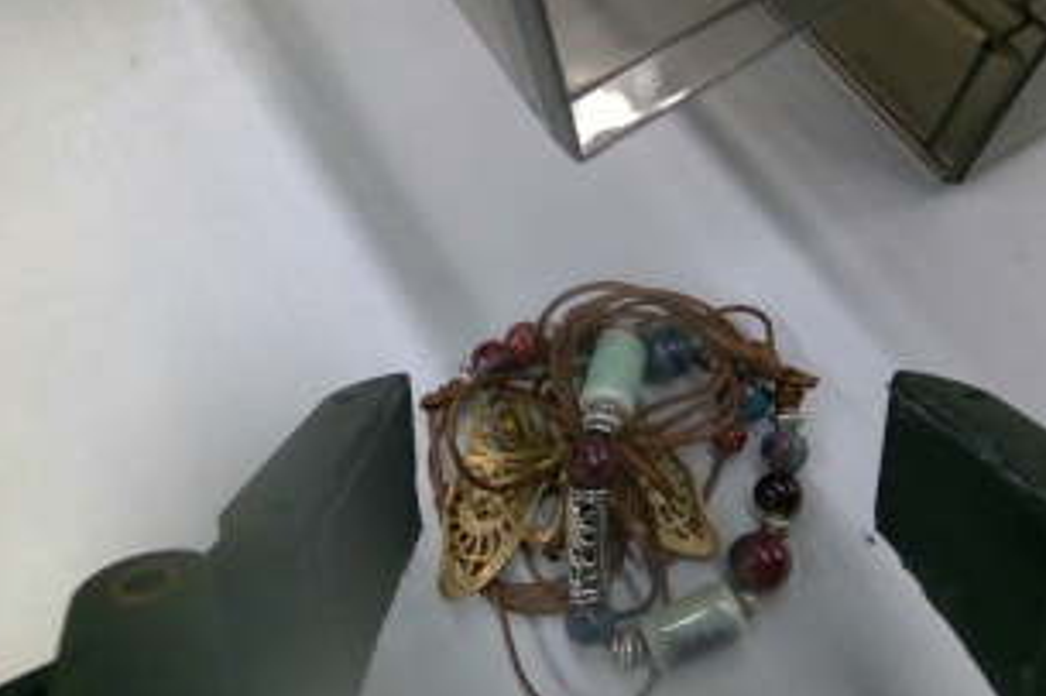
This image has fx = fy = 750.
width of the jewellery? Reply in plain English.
The jewellery is approximately 6 centimeters in width.
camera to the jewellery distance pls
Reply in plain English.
The jewellery has a depth from the camera of 12 centimeters.
